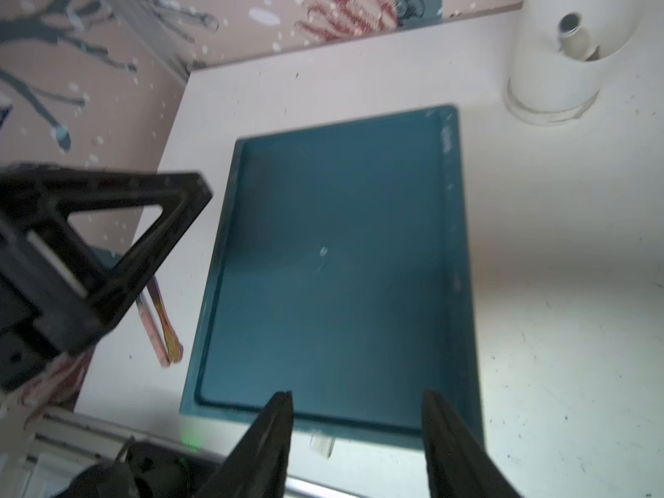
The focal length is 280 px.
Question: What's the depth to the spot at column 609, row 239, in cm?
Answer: About 31.8 cm from the camera.

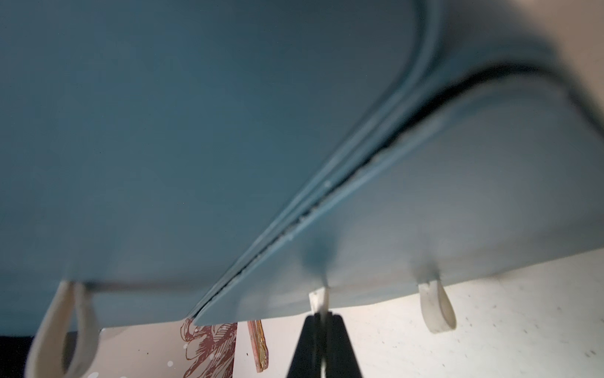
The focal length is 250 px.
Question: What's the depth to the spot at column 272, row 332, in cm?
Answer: About 38.3 cm from the camera.

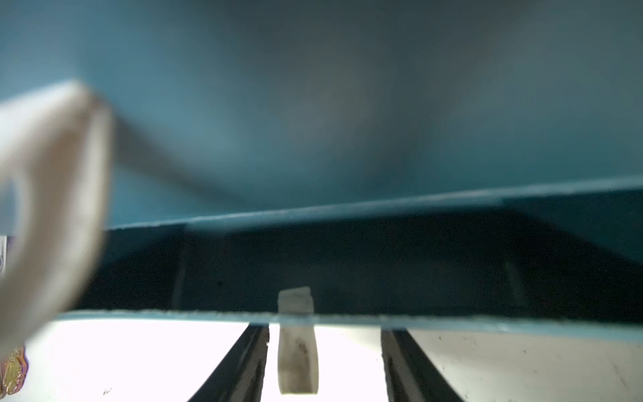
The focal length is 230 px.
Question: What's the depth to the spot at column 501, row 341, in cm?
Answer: About 15.2 cm from the camera.

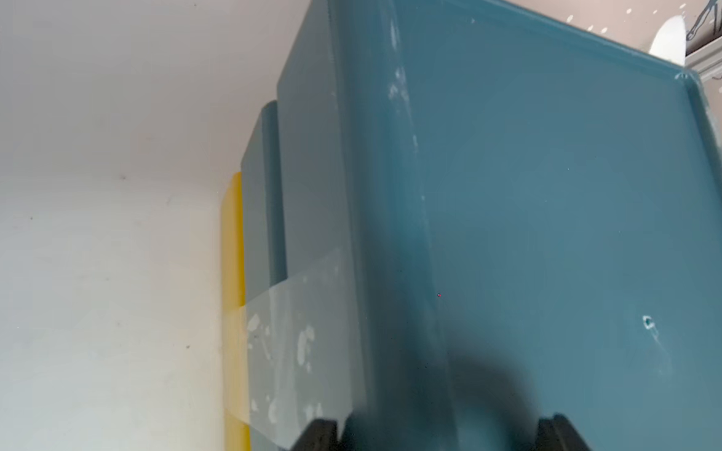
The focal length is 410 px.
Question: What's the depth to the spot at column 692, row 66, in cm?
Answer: About 62.3 cm from the camera.

